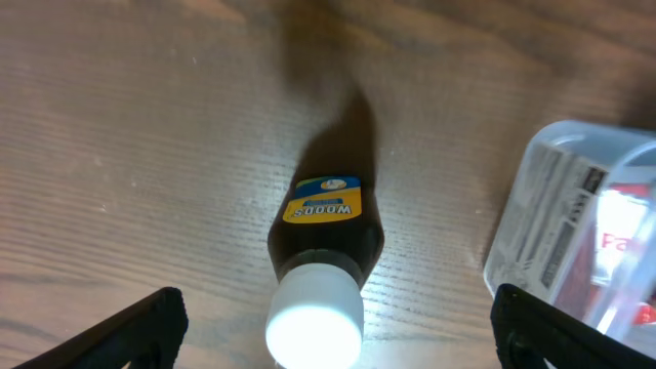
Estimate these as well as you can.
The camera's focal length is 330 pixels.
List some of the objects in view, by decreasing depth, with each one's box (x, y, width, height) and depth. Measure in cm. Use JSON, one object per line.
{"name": "red and white packet", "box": [591, 167, 65, 158], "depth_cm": 15.5}
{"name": "clear plastic container", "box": [484, 121, 172, 237], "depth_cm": 13.4}
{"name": "brown medicine bottle", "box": [266, 175, 117, 194], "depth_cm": 12.7}

